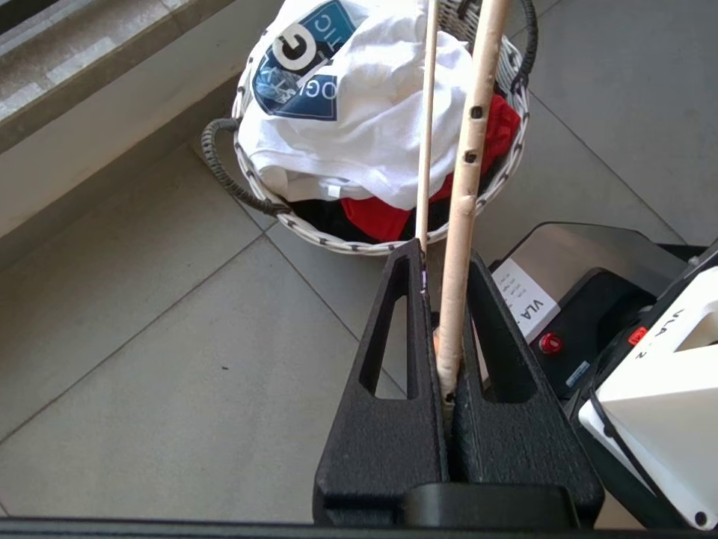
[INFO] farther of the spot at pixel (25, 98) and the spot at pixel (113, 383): The spot at pixel (113, 383)
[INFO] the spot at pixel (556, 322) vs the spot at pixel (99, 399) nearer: The spot at pixel (556, 322)
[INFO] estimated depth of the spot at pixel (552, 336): 0.634 metres
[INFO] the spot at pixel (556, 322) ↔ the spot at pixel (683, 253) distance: 0.249 metres
